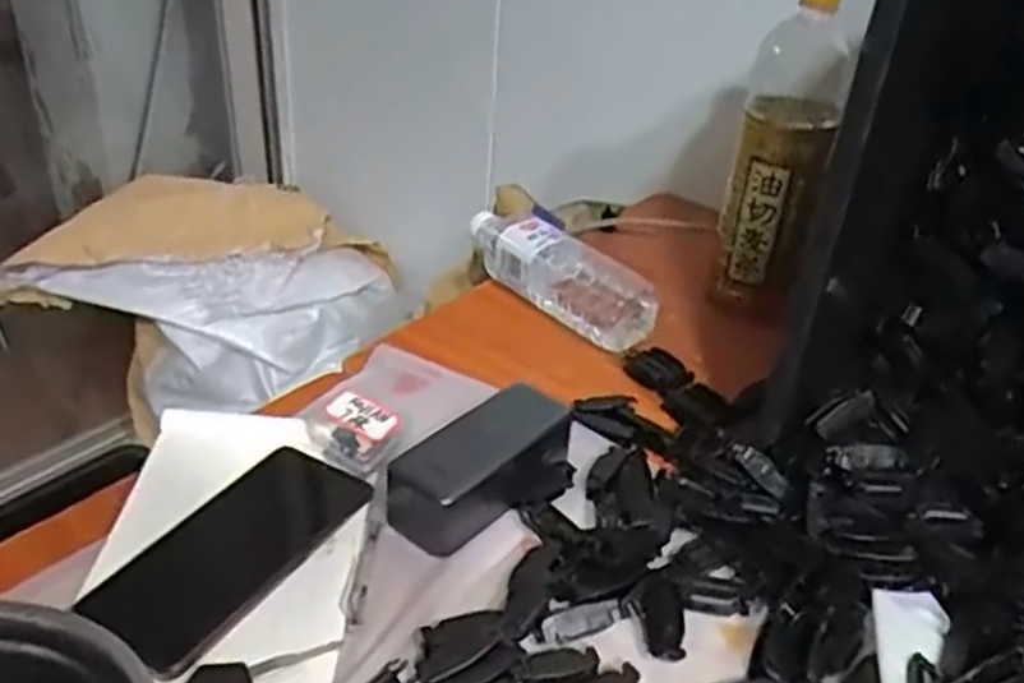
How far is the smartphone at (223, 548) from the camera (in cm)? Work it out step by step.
Edge pixels: (123, 642), (322, 461)
Real span parallel to the image plane ≈ 16.0 cm
Span in pixels = √((322 - 123)² + (642 - 461)²) = 269 px
Focal length ≈ 900 px
Depth = focal length × real span / span in pixels = 900 × 16.0 / 269 = 53.5 cm
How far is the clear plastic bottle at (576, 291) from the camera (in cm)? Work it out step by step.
Edge pixels: (471, 219), (651, 331)
Real span parallel to the image plane ≈ 19.0 cm
Span in pixels = √((651 - 471)² + (331 - 219)²) = 212 px
Depth = focal length × real span / span in pixels = 900 × 19.0 / 212 = 80.7 cm
